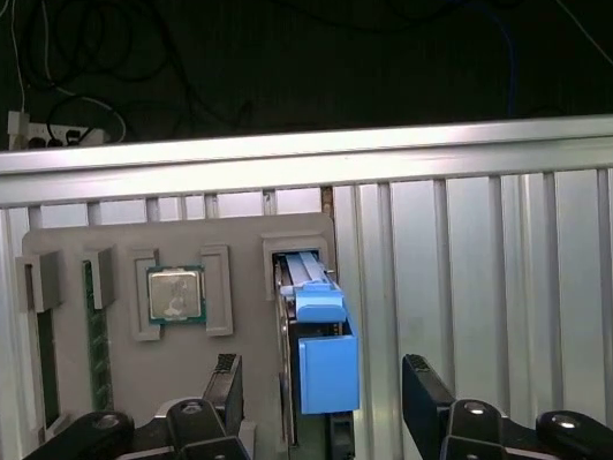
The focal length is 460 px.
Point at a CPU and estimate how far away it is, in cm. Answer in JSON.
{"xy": [176, 294], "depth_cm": 29.3}
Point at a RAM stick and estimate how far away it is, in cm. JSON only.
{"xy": [98, 338], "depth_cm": 28.7}
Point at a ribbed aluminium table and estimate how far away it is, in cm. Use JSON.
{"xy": [506, 257], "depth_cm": 32.4}
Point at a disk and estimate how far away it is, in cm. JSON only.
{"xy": [318, 327], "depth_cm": 16.0}
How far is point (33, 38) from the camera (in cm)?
112.5
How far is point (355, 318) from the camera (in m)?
0.314
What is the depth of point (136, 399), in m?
0.306
